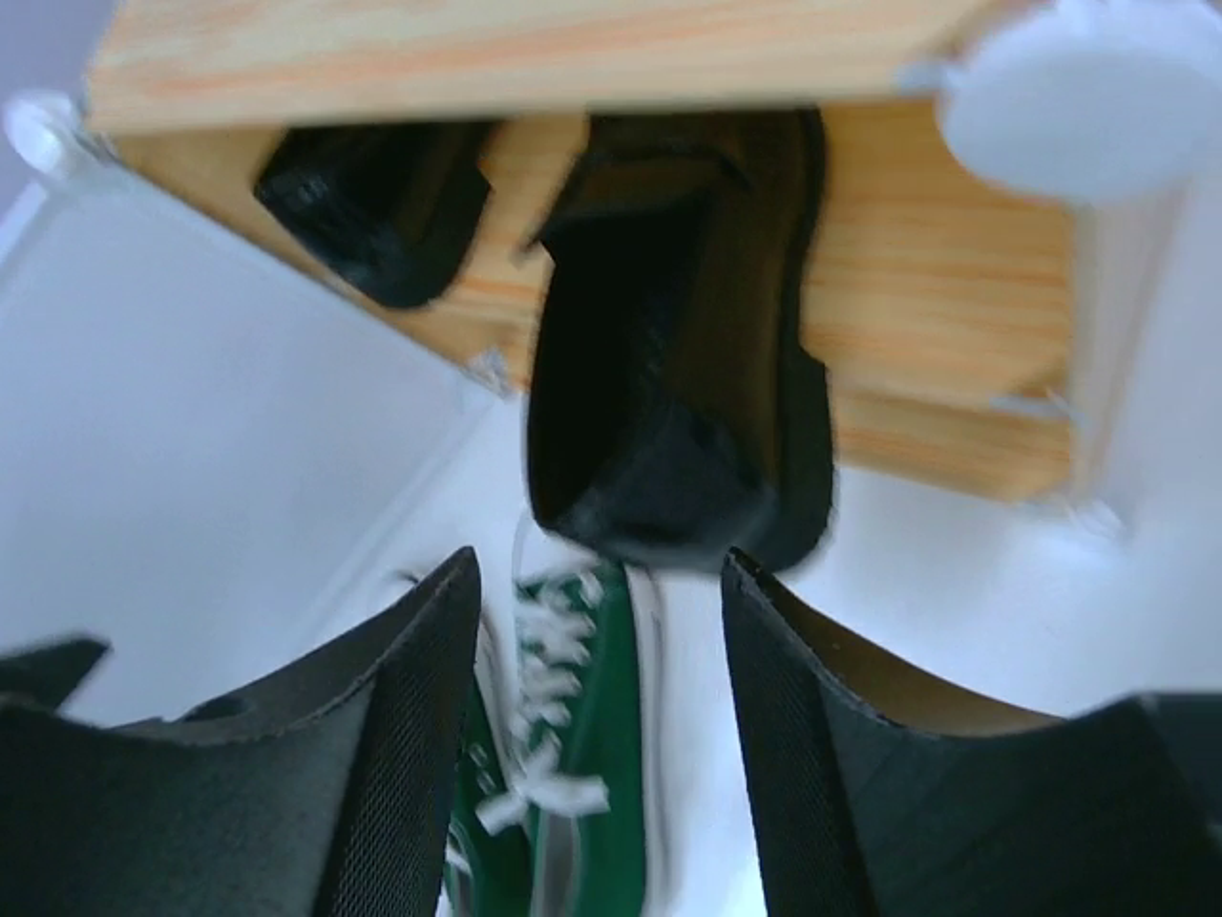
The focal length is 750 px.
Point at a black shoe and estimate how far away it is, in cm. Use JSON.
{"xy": [680, 425], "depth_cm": 22.9}
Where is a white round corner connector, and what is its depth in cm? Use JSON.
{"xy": [41, 119], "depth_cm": 32.2}
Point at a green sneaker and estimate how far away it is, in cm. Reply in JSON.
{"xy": [587, 726], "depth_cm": 41.4}
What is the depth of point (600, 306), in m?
0.274
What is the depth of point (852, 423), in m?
0.423
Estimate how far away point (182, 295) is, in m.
0.400
